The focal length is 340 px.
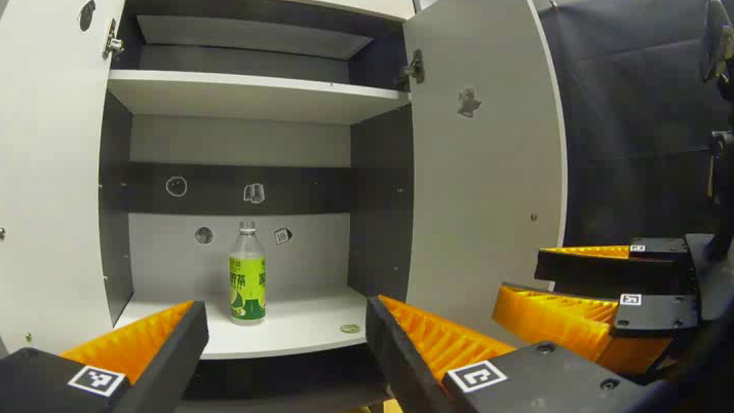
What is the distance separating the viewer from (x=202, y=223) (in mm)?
623

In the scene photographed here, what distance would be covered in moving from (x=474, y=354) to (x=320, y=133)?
0.679 meters

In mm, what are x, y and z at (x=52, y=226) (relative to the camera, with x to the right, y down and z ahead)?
(-271, 38, 194)

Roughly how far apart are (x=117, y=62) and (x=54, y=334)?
0.435 meters

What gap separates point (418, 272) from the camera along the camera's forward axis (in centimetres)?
52.3

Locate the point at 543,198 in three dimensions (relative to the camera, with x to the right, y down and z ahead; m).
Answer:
(0.194, 0.000, 0.323)

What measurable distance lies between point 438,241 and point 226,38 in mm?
589

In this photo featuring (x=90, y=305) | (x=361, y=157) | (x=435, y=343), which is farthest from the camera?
(x=361, y=157)

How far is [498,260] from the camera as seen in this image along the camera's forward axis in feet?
1.254

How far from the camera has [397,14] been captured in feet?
1.588

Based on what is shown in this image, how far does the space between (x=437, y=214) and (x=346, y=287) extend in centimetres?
40.0

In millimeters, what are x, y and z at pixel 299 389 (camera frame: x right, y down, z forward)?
(-111, 466, 613)

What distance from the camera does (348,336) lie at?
53.3cm

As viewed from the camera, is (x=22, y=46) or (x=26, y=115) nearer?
(x=22, y=46)

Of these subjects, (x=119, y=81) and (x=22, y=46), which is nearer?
(x=22, y=46)

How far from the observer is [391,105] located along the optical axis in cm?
56.0

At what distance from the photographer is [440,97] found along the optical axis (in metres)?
0.452

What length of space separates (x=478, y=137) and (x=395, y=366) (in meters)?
0.351

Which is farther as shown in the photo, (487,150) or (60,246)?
(487,150)

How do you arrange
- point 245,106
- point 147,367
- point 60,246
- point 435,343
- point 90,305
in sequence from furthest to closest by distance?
point 245,106 → point 90,305 → point 60,246 → point 435,343 → point 147,367

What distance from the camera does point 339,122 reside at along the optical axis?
0.725 metres

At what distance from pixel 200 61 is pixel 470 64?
1.822ft

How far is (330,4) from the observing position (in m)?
0.430
